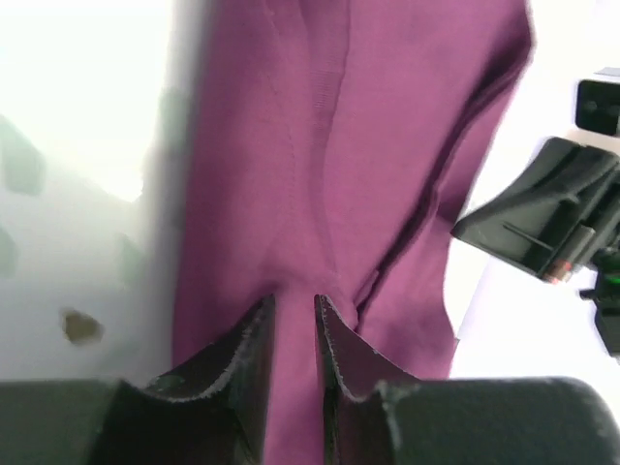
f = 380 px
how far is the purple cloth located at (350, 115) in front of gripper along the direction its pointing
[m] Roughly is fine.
0.04 metres
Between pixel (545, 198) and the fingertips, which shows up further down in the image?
the fingertips
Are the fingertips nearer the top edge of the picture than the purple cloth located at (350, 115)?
no
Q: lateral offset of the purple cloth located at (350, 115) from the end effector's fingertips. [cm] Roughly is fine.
2 centimetres to the right
